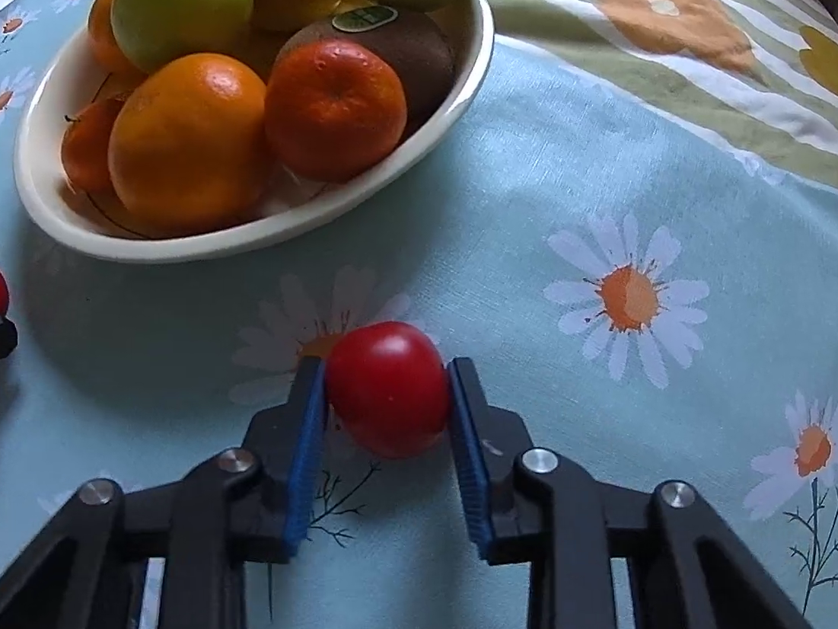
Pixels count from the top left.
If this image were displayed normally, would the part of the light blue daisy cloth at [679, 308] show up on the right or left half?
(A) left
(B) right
B
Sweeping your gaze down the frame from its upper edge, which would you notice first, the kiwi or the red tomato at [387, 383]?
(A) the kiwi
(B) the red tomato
A
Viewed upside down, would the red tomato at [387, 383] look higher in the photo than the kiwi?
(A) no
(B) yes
B
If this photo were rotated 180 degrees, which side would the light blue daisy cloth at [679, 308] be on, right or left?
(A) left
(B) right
A
